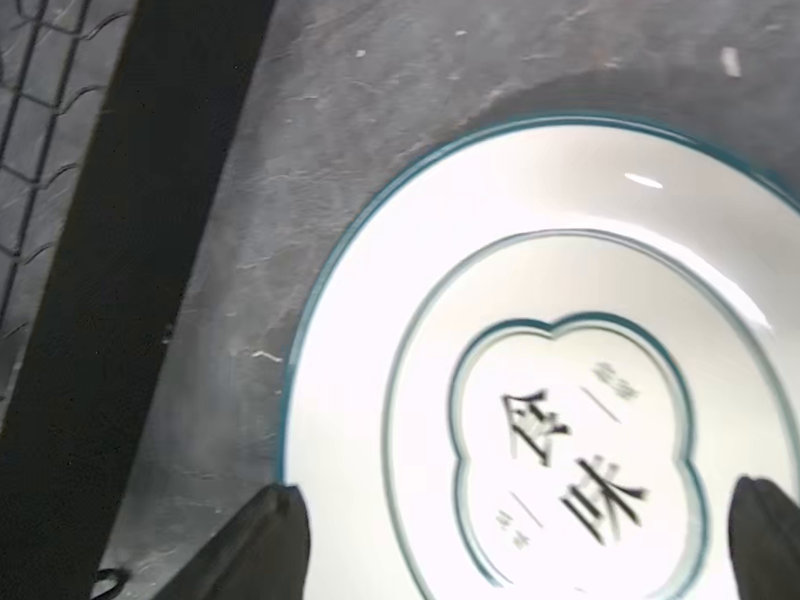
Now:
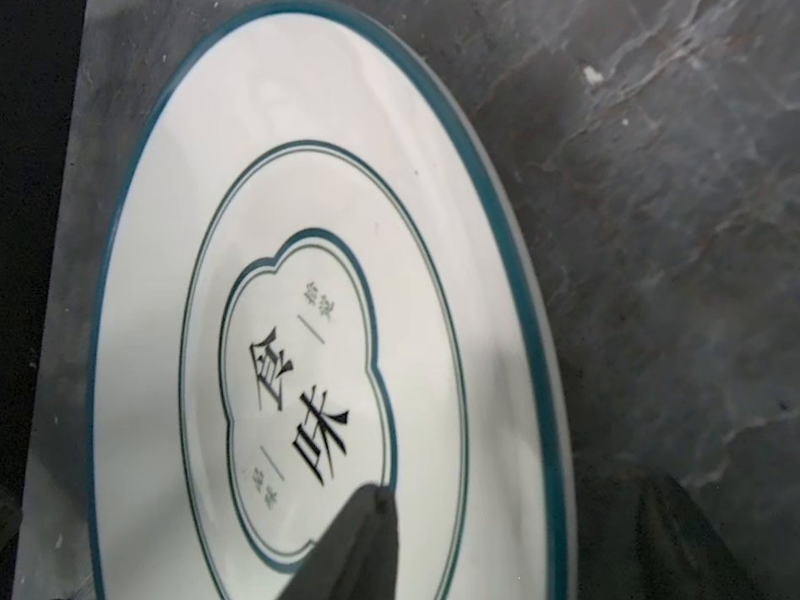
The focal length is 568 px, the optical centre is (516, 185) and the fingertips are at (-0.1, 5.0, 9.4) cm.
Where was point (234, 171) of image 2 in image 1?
[507, 229]
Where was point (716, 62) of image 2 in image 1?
out of view
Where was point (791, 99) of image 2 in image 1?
out of view
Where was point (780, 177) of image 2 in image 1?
out of view
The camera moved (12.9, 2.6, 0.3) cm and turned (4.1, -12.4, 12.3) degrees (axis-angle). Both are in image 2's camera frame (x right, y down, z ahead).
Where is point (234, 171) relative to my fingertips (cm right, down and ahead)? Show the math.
Match in image 1: (507, 229)
Lens distortion: small
Corrected for the turn = (507, 229) rotated by (-4.1, 12.4, -12.3) degrees = (645, 259)
Shift in x = 645 − 234 = 411 px
Pixels from centre = 645 − 516 = 129 px
Depth = (focal length × move right − pixels from centre × move ahead) / shift = (568 × 12.9 − 129 × 0.3) / 411 = (7327.2 − 38.7) / 411 = 7288.5 / 411 = 17.7 cm
Right of the camera = (x − centre x) × depth / focal length = (234 − 516) × 17.7 / 568 = -8.8 cm
Down from the camera = (y − centre y) × depth / focal length = (171 − 185) × 17.7 / 568 = -0.4 cm
From the fingertips = (right, down, depth) − fingertips = (-8.8, -0.4, 17.7) − (-0.1, 5.0, 9.4) = (-8.7, -5.4, 8.3) cm
Would closing now pinch that exact spot? no
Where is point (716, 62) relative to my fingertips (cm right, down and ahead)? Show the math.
Match in image 1: out of view, so can't triangulate
Depth ≈ 9.6 cm
Right of the camera ≈ 3.4 cm
Down from the camera ≈ -1.9 cm
From the fingertips = (right, down, depth) − fingertips = (3.4, -1.9, 9.6) − (-0.1, 5.0, 9.4) = (3.5, -6.9, 0.2) cm
Would closing now pinch that exact spot? no
